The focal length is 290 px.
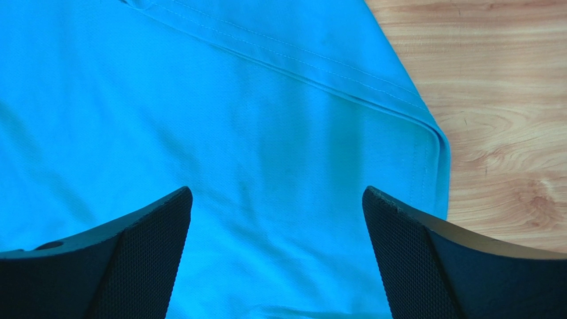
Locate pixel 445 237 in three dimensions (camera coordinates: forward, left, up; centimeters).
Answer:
(8.2, -4.8, -2.3)

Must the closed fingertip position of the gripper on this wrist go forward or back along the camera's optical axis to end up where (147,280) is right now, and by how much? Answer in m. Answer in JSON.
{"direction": "back", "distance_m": 0.048}

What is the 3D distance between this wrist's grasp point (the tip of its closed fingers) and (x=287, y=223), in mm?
89

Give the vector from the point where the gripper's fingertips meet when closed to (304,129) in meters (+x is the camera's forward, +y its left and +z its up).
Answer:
(0.067, -0.019, 0.039)

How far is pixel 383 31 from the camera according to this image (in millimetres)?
199

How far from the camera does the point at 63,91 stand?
0.225 metres

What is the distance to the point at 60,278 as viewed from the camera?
0.061 meters

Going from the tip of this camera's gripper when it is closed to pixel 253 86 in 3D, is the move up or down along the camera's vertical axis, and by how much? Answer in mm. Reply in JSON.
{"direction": "up", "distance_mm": 71}

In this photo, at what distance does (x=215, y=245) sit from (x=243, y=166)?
73 millimetres

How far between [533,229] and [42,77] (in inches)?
15.81

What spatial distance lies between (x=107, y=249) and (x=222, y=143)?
15.0cm

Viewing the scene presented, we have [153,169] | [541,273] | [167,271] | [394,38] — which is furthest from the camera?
[153,169]

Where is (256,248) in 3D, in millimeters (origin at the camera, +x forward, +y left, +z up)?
(238, 19, -75)

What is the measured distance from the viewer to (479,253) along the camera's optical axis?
0.065 metres

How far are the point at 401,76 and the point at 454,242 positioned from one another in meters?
0.155

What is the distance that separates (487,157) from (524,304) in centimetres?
19.0

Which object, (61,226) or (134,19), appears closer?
(134,19)

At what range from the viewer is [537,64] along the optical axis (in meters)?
0.195

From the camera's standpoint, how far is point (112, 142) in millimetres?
230

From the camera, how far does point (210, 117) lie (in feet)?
0.722

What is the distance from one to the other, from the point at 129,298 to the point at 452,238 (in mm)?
99

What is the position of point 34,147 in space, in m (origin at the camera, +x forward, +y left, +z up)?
(0.236, 0.205, 0.009)

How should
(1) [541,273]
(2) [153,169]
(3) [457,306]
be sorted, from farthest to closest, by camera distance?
(2) [153,169] > (3) [457,306] > (1) [541,273]

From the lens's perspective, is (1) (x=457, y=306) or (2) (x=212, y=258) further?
(2) (x=212, y=258)

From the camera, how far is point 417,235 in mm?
92

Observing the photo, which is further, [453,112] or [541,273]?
[453,112]

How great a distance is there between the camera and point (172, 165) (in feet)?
0.754
